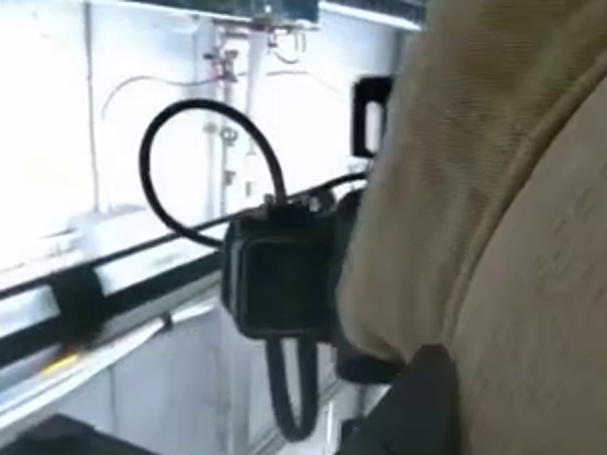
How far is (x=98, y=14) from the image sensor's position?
2853mm

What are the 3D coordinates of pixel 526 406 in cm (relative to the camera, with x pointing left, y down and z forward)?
(-2.6, 2.1, 7.1)

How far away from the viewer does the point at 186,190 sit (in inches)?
135.32

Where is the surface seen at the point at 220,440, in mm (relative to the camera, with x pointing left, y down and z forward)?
(442, 1163, 3569)

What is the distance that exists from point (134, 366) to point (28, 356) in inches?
68.40

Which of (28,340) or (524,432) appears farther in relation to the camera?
(28,340)

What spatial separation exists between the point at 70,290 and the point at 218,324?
6.881ft

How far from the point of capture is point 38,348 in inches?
60.87

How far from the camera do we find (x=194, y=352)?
139.45 inches

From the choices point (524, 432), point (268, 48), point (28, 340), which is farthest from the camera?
point (268, 48)

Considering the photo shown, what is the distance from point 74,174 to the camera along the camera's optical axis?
2.85m

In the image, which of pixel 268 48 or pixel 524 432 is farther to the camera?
pixel 268 48

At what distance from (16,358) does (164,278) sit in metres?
0.46

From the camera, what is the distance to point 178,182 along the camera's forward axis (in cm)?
340.5

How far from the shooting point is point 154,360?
3321 mm

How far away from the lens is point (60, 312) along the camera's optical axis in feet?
5.26

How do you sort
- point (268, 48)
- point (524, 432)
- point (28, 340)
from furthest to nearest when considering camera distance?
point (268, 48)
point (28, 340)
point (524, 432)

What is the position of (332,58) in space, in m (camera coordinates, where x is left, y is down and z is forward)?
(-0.192, -1.036, 4.065)

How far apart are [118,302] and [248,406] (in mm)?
2151

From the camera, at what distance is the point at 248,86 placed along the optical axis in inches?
141.30

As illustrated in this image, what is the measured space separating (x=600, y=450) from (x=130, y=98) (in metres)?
3.14

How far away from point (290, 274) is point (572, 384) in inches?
9.24
